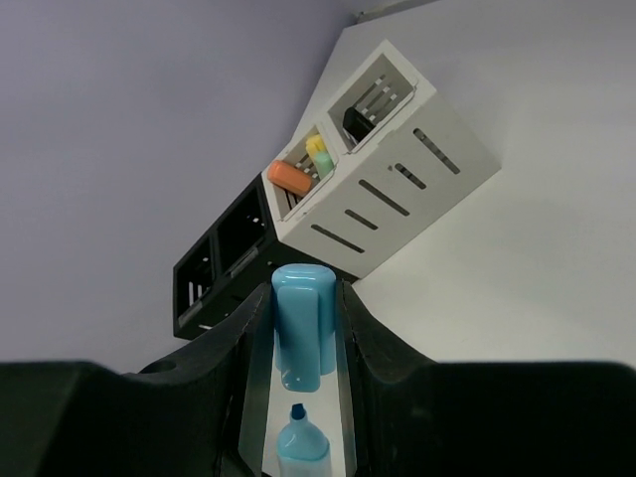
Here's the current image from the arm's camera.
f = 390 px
Quick one: how much further out is point [196, 319] than the white box @ [417, 189]? [centimetres]
about 6.7 cm
Estimate the extra distance from the camera to the black box @ [219, 268] compared with point [379, 448]. [centimetres]
about 37.1 cm
Does point [466, 65] fall at a range of less than 60 cm from the camera? True or false?
true
How far does the camera sit from point [467, 182]? [centimetres]
about 38.2 cm
Can you tell how far point [124, 239] is from the camera? [centimetres]
about 59.2 cm
